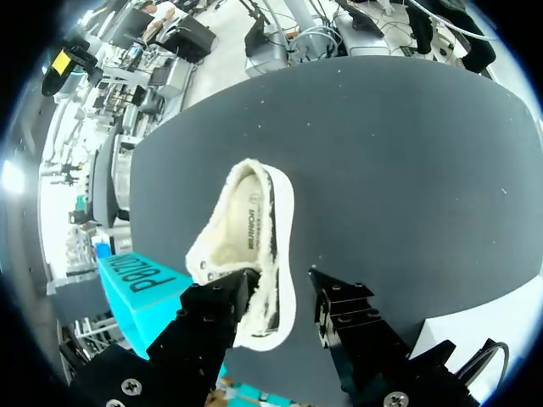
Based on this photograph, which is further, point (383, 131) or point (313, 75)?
point (313, 75)

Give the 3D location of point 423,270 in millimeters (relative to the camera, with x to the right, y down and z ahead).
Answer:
(178, 76, 152)

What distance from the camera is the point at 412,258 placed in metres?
0.16

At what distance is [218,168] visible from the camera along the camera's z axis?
276mm

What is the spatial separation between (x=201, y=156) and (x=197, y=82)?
1.70 metres

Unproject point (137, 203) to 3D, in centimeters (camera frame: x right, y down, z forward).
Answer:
(-43.7, -1.6, 43.9)

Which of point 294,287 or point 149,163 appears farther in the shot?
point 149,163

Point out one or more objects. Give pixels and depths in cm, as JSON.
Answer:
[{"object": "shoe", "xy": [246, 230], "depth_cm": 21.5}]

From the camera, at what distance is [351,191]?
192 mm

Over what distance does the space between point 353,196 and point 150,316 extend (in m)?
0.34

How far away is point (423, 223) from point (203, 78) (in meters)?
1.94

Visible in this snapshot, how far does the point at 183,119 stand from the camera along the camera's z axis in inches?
12.91

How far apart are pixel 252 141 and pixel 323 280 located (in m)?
0.21

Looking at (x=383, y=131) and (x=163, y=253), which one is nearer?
(x=383, y=131)

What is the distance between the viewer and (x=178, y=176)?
327mm

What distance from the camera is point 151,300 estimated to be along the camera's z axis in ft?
0.67

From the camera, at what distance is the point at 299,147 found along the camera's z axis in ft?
0.71

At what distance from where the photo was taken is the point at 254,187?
21.6 centimetres
